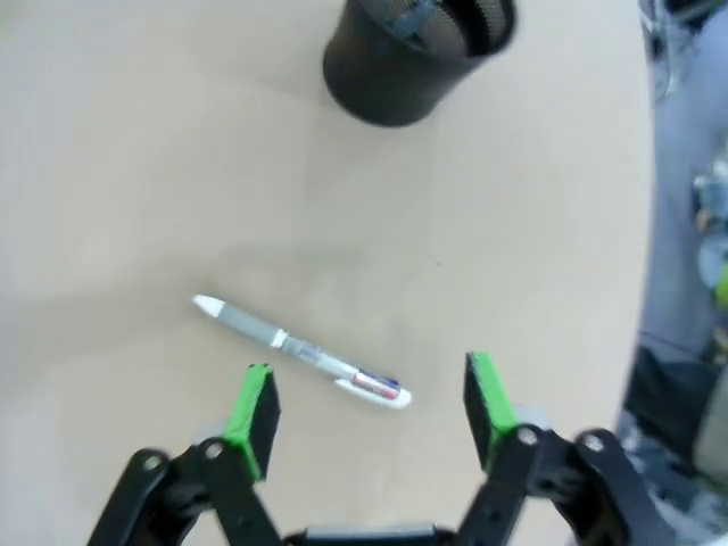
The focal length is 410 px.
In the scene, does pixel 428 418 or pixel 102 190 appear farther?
pixel 428 418

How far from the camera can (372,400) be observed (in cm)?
25.5

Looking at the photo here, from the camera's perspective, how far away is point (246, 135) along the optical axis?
230 millimetres

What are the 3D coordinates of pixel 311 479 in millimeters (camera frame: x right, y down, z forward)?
(-35, 129, 247)

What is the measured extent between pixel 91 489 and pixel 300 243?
0.222 meters

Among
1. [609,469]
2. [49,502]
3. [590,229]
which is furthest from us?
[590,229]

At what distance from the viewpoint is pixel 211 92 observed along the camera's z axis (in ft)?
0.732

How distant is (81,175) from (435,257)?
231 mm

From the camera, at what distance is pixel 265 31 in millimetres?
229

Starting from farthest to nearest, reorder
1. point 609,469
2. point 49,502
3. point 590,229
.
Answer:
1. point 590,229
2. point 49,502
3. point 609,469

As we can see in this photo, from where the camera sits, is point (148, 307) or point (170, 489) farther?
point (148, 307)

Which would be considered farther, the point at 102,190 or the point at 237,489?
the point at 102,190

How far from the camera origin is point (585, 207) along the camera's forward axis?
0.291 meters

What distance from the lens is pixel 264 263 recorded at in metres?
0.235

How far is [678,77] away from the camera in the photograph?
1555mm

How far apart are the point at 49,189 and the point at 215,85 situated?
0.408ft

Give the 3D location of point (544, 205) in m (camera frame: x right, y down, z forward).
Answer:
(0.132, -0.056, 0.281)

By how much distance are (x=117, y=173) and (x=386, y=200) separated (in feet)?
0.548

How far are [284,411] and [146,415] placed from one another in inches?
3.46

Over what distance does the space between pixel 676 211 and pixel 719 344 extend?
758 millimetres

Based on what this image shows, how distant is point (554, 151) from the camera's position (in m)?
0.282

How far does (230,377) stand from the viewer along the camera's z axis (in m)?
0.232

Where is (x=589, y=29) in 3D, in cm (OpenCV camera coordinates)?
(21.1, -23.6, 29.4)
